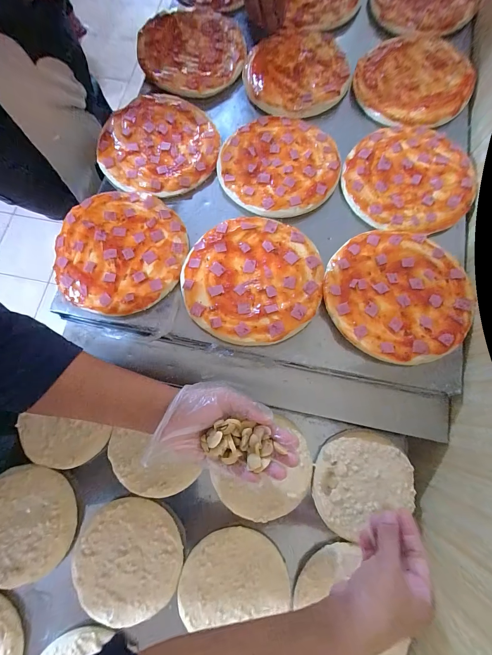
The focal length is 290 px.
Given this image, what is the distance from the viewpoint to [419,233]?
0.438 metres

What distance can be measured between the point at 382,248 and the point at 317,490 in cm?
36.7

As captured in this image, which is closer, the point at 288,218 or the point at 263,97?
the point at 288,218

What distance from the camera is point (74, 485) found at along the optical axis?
16.94 inches

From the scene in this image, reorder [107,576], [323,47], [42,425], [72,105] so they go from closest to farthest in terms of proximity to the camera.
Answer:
1. [107,576]
2. [42,425]
3. [72,105]
4. [323,47]

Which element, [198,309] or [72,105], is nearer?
[198,309]

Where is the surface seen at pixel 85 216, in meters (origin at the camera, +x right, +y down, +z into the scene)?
(-0.249, -0.173, 0.446)

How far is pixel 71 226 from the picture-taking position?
44.1cm

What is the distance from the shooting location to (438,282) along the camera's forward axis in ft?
1.346

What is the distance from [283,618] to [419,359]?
32.6cm

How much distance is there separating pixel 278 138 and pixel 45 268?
4.888 ft

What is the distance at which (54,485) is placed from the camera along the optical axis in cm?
42.0

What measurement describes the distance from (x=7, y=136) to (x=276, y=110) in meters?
0.443

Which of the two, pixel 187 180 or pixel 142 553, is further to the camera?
pixel 187 180

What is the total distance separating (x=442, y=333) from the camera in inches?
15.28

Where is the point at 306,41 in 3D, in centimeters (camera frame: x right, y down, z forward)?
(11.8, -56.3, 56.3)

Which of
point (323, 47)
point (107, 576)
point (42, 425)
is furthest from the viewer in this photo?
point (323, 47)

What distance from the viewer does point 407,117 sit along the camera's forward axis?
0.505 metres

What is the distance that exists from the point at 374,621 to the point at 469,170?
0.602 meters

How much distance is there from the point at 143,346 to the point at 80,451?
0.593 feet

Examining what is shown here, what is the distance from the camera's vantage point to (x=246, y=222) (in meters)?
0.446

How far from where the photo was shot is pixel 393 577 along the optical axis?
0.281 m

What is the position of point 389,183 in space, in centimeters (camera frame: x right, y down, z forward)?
(23.1, -23.1, 46.0)
